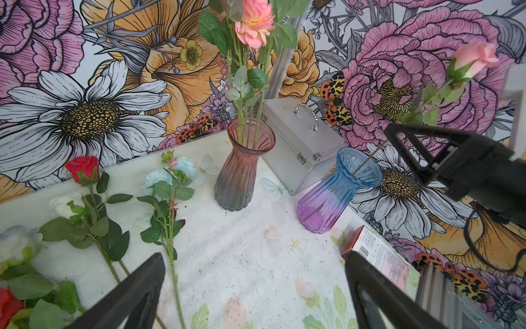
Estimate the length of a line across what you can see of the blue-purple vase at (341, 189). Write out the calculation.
Real size ≈ 22.9 cm
Edge pixels: (309, 230), (368, 156)
Size in pixels = √((368 - 309)² + (230 - 156)²) = 95 px
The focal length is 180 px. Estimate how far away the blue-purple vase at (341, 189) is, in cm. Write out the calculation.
Distance from the camera = focal length × real size / size in pixels = 180 × 22.9 / 95 = 43.4 cm
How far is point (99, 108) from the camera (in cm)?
39.0
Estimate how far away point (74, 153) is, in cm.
41.1
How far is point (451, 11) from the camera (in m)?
0.383
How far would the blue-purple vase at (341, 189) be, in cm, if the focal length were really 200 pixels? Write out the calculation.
Distance from the camera = focal length × real size / size in pixels = 200 × 22.9 / 95 = 48.2 cm
